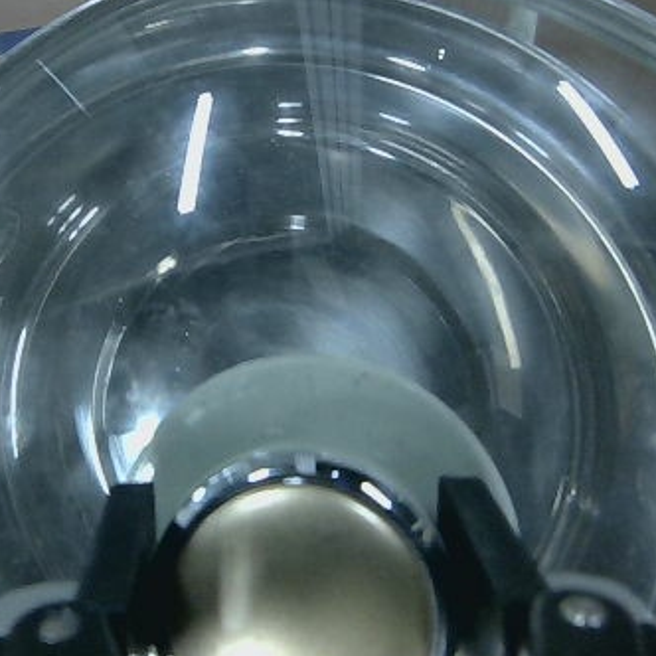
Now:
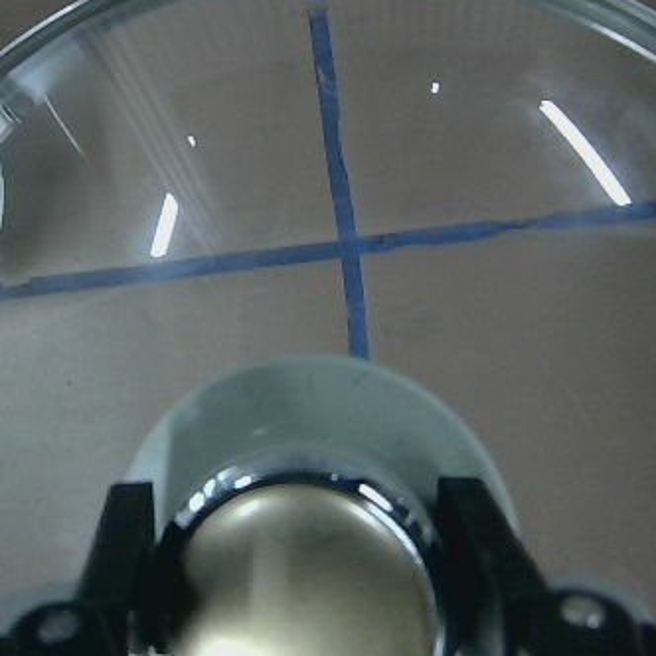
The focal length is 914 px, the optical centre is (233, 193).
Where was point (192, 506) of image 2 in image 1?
moved
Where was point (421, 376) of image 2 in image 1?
out of view
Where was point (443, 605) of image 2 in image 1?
on the gripper
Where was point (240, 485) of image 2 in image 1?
moved
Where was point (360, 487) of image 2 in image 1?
moved
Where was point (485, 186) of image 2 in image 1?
out of view
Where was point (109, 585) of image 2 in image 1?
on the gripper
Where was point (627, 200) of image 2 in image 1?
out of view
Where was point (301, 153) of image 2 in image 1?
out of view
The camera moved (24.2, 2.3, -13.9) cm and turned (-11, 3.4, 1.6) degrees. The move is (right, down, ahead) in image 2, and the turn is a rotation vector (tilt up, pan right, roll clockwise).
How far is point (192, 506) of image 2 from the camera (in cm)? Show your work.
In image 1: it moved, so can't triangulate
Depth ≈ 13.9 cm
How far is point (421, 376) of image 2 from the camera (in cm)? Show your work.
In image 1: out of view, so can't triangulate
Depth ≈ 47.7 cm
